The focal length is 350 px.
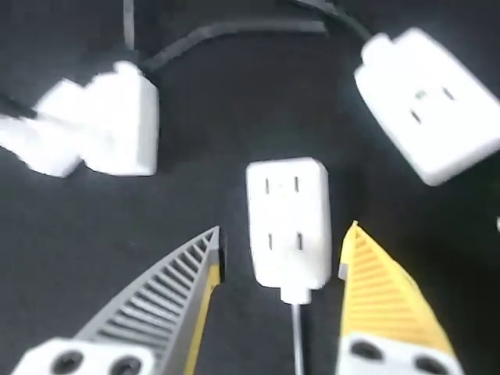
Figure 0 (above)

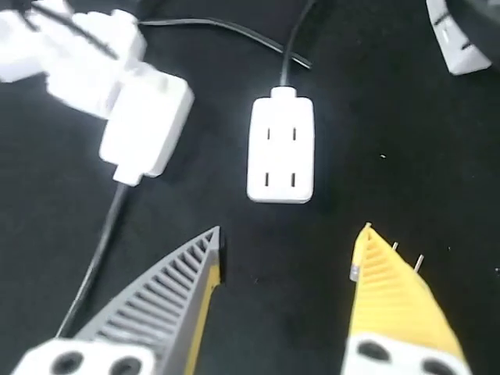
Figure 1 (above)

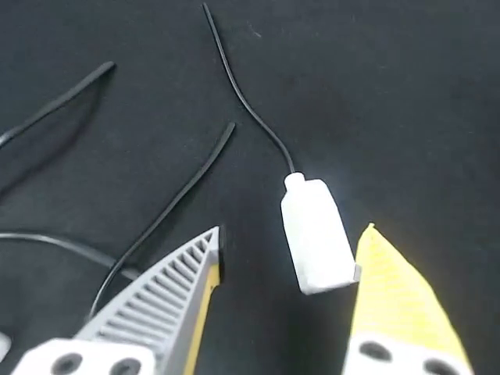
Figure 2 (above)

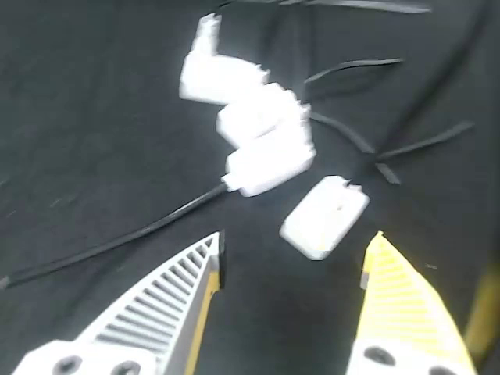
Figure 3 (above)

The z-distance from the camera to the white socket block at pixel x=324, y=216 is 0.203 metres.
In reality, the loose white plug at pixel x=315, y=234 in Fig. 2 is 0.028 metres wide.
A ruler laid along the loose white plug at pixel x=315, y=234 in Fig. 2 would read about 0.057 metres.
